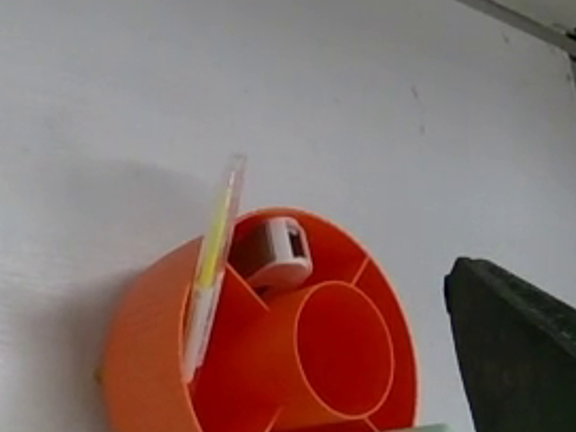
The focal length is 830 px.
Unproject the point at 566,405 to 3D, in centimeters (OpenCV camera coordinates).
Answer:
(3.3, 2.2, 10.1)

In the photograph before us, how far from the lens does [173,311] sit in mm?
364

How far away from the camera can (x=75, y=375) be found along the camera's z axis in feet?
1.372

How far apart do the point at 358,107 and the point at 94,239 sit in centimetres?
26.0

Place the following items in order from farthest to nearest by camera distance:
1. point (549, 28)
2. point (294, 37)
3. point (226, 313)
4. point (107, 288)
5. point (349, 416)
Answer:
point (549, 28) → point (294, 37) → point (107, 288) → point (226, 313) → point (349, 416)

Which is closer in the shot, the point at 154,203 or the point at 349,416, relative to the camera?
the point at 349,416

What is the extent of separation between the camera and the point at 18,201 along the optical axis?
1.394ft

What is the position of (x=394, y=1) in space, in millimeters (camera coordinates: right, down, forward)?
(89, -183, 707)

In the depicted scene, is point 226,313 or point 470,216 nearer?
point 226,313

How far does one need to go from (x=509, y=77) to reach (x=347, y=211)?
29.3 cm

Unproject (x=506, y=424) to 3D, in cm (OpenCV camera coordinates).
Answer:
(3.2, 3.0, 12.4)

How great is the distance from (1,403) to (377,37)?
42.3cm

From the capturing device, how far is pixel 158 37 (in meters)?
0.522

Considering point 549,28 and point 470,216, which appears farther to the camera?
point 549,28

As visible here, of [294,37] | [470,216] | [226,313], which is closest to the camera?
[226,313]

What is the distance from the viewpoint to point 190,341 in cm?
37.0

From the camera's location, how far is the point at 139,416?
0.380 metres

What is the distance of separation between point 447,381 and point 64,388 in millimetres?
300

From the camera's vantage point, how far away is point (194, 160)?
51.2cm

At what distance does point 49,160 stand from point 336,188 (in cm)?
21.8

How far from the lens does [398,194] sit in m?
0.632

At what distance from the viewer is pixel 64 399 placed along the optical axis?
1.349ft

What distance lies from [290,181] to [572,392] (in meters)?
0.464
